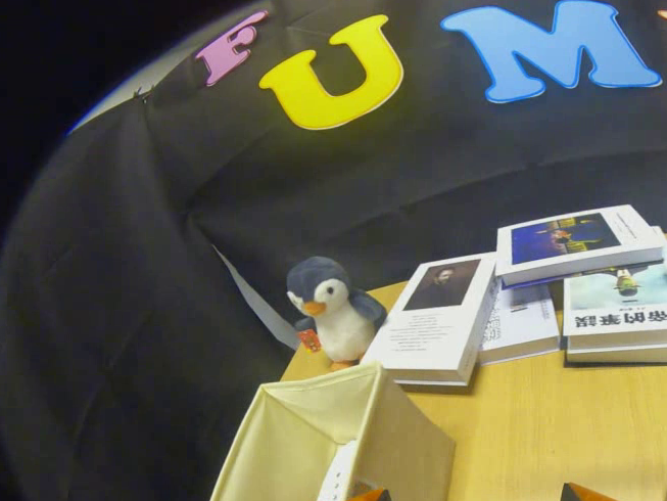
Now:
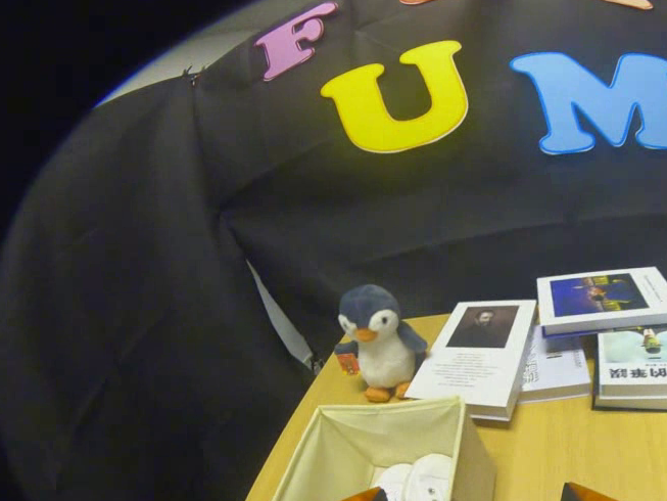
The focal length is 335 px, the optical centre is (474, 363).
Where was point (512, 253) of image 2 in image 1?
[476, 209]
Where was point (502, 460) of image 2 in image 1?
[462, 430]
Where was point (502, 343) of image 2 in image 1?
[459, 299]
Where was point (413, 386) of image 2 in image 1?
[367, 356]
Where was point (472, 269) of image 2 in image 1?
[436, 230]
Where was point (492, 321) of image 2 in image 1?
[452, 278]
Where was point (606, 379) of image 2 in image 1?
[571, 329]
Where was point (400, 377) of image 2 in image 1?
[359, 348]
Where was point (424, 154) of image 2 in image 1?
[368, 123]
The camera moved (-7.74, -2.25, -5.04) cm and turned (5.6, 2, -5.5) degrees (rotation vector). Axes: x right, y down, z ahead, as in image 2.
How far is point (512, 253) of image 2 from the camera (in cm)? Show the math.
In image 1: (476, 209)
Lens distortion: too large to triangulate
Depth by eye ≈ 75.2 cm
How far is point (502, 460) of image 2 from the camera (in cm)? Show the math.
In image 1: (462, 430)
Lens distortion: too large to triangulate
Depth by eye ≈ 45.1 cm
